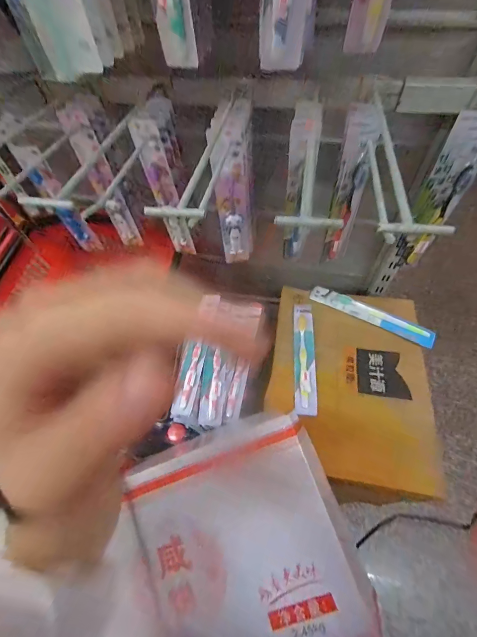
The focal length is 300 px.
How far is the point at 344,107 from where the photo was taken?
1.253 feet

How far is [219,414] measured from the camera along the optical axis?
0.486m

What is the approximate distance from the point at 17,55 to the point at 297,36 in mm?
365

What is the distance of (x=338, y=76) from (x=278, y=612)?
63.5cm

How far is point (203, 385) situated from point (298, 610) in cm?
29.9

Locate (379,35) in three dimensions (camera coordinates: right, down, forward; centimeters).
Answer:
(14.4, -28.7, 30.5)

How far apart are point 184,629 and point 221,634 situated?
0.044 metres

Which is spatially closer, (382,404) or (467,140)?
(467,140)

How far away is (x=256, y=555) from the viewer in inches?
15.01

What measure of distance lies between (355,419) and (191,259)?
426mm

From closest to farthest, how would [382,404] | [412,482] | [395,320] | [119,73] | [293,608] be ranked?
[119,73], [293,608], [412,482], [382,404], [395,320]

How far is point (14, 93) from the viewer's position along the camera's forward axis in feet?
1.310

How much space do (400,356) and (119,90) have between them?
0.561 m

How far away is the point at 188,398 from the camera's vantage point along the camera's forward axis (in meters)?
0.487

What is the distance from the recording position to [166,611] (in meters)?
0.361

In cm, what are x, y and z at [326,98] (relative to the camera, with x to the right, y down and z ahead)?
(11.1, -27.6, 37.7)

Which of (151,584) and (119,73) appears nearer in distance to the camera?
(119,73)

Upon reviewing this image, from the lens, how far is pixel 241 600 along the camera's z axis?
36.2 centimetres

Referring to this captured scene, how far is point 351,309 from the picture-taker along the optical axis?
0.612 metres

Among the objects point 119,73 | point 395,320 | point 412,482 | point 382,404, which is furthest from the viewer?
point 395,320

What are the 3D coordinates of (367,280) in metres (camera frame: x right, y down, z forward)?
(0.290, -0.085, 0.673)

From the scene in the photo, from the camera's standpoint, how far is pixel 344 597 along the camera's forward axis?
339 millimetres
